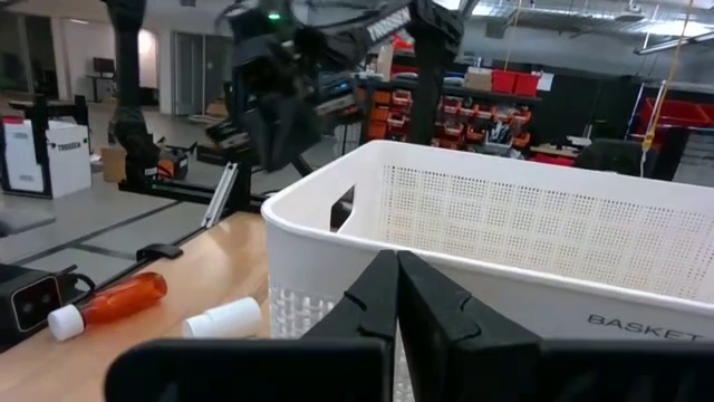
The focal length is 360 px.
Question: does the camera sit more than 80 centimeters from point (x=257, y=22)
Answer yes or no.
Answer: no

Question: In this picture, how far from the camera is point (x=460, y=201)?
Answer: 38.2 centimeters

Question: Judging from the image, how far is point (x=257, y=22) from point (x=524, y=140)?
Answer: 195.6 centimeters

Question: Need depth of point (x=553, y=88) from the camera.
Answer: 360.3 centimeters

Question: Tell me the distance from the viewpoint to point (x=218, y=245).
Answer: 59.0 centimeters

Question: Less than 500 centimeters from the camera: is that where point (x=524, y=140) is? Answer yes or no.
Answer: yes

